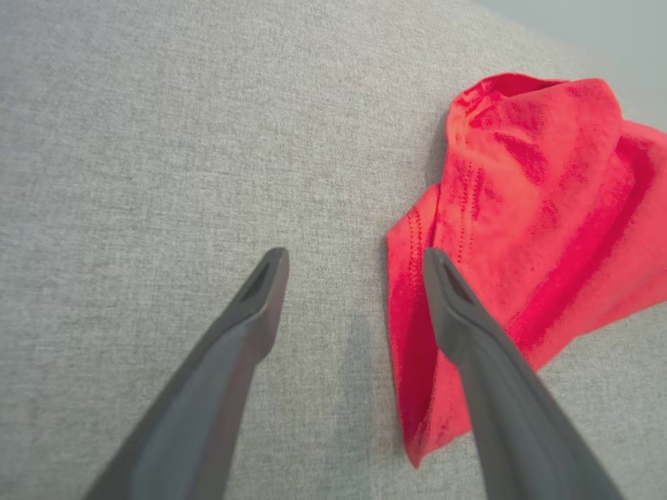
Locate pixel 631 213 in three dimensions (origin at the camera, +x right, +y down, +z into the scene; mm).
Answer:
(152, -19, 164)

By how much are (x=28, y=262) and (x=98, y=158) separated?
4.6 centimetres

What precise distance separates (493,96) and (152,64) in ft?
0.643

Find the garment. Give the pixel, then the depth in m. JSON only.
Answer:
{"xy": [547, 215], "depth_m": 0.165}

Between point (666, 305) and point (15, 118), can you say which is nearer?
point (15, 118)

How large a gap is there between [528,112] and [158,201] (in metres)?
0.196

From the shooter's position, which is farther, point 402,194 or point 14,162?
point 402,194

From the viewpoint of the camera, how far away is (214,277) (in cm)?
13.1

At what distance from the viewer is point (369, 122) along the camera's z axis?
18.7 cm

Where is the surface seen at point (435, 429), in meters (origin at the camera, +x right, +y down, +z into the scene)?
(0.040, 0.070, 0.132)

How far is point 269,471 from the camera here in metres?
0.118

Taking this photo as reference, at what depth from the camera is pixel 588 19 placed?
66.0 centimetres

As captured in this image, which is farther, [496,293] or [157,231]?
[496,293]

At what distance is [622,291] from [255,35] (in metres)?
0.235

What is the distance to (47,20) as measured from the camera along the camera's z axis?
153 mm

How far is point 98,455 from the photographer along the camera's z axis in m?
0.105

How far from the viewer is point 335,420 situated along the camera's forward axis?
0.129 meters

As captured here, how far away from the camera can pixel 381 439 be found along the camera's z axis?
0.133 meters
